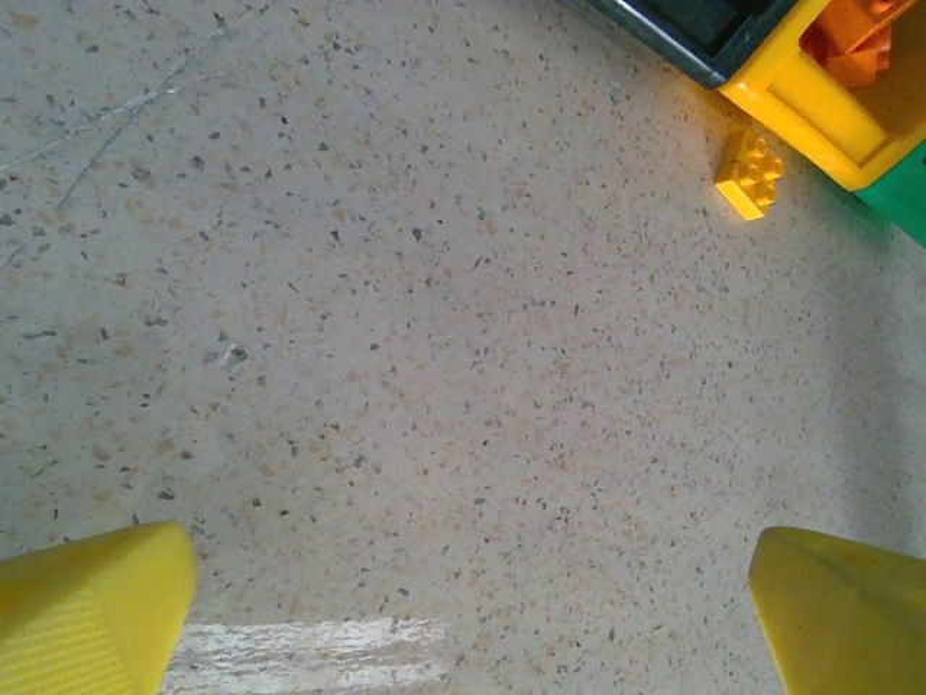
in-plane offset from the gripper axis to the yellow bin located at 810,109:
0.148 meters right, then 0.055 meters up
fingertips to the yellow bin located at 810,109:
0.255 meters
